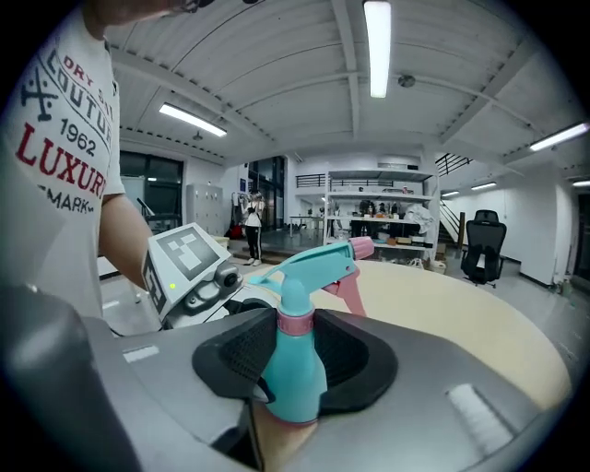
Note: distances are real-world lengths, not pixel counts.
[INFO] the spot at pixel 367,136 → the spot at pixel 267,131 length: 212 cm.
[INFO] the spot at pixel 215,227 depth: 345 cm.
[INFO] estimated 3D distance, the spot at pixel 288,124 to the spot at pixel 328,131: 88 cm.
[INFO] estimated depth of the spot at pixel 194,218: 286 cm.
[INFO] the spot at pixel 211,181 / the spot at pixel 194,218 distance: 139 cm.
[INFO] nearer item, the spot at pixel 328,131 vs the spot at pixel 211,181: The spot at pixel 328,131.
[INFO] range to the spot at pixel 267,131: 256 cm.
